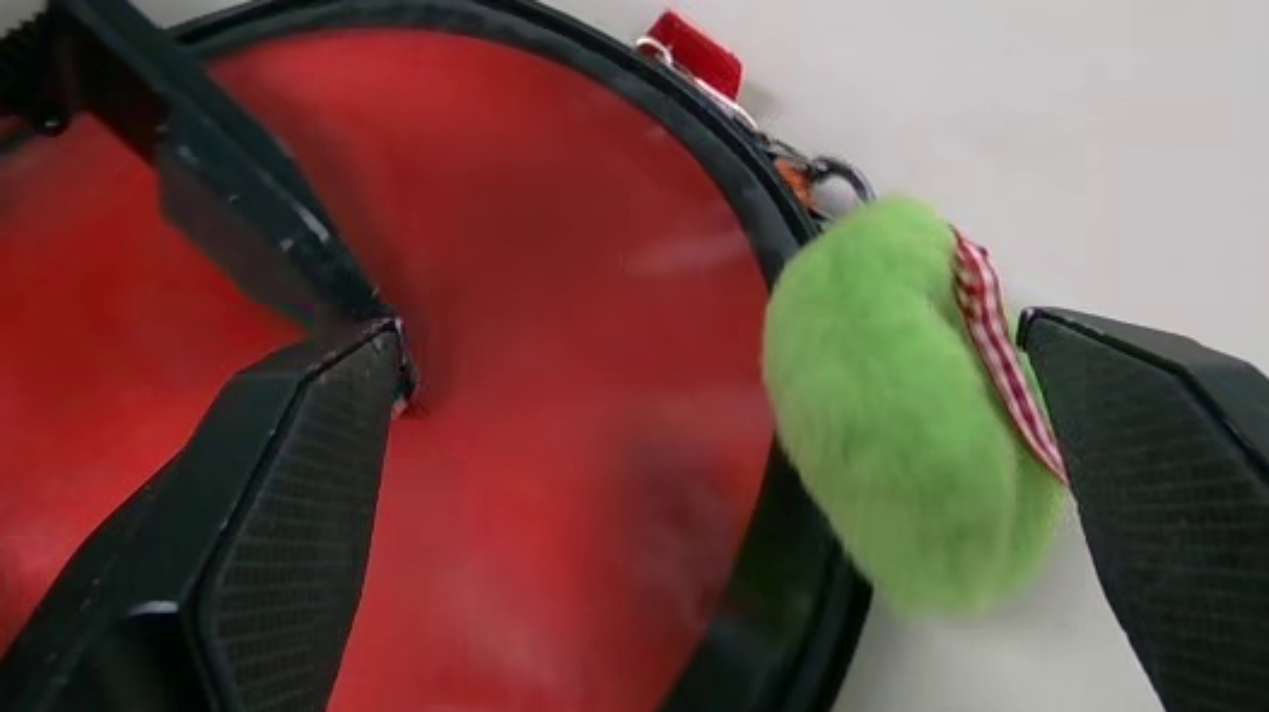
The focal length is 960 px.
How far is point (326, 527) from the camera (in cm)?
7.8
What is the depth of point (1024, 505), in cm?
12.7
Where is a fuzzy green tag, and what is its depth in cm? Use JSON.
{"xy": [901, 397], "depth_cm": 12.9}
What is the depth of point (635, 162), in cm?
18.4
